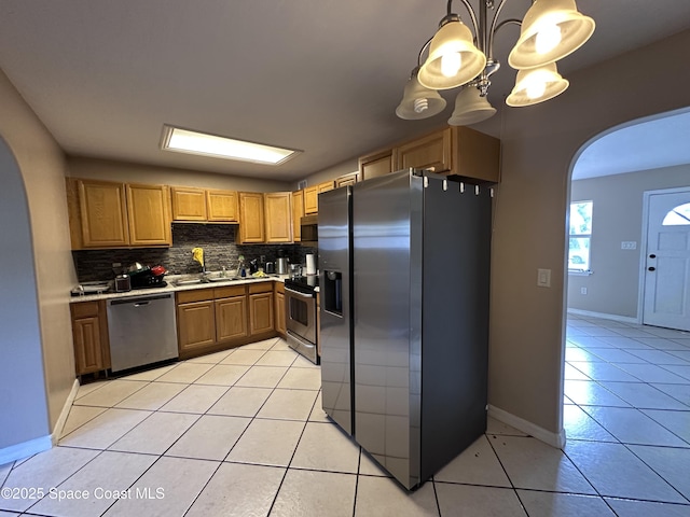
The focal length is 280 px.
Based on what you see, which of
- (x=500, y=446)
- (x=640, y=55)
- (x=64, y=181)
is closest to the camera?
(x=640, y=55)

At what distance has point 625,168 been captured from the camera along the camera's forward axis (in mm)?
4320

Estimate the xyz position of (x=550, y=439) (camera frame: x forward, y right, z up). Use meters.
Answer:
(1.92, 1.41, -1.25)

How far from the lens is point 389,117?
240cm

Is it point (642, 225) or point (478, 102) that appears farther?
point (642, 225)

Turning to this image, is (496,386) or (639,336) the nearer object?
(496,386)

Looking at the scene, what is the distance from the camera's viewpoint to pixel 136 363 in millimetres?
3064

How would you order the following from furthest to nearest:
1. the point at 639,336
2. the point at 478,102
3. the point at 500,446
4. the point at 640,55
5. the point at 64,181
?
the point at 639,336
the point at 64,181
the point at 500,446
the point at 640,55
the point at 478,102

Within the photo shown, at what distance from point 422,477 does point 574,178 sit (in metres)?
5.83

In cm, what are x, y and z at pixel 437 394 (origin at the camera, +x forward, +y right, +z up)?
(166, 55, -81)

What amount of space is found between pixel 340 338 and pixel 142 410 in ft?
6.10

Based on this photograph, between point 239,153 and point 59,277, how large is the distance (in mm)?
2112

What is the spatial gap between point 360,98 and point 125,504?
289cm

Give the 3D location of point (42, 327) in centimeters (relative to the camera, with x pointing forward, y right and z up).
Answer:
(194, -209, -48)

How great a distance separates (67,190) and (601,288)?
7.70 m

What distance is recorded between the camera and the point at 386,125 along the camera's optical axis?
2.56 m

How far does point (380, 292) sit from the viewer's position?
166cm

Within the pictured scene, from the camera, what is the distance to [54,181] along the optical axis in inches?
99.8

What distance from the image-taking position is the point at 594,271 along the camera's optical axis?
4.96 m

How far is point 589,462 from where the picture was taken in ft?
5.80

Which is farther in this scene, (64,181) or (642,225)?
(642,225)

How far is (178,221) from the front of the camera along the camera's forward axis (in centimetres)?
365

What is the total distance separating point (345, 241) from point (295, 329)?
2019 millimetres
